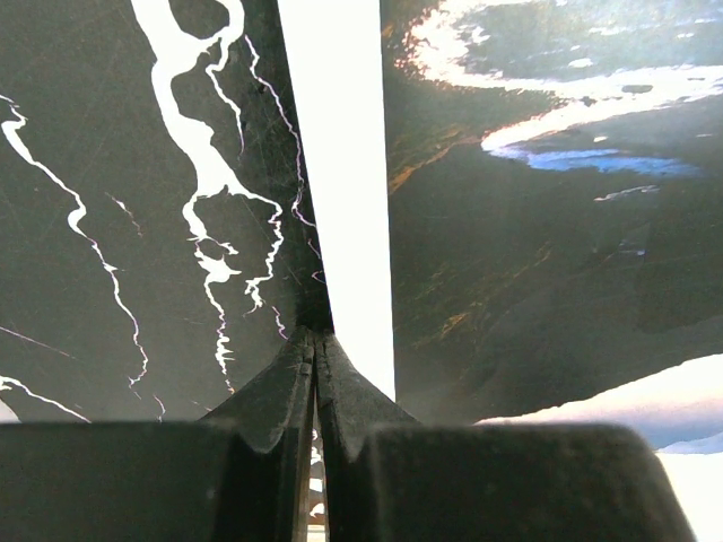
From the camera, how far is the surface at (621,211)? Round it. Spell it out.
twelve centimetres

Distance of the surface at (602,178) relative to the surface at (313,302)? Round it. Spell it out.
eight centimetres

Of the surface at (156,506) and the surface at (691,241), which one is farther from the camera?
the surface at (691,241)

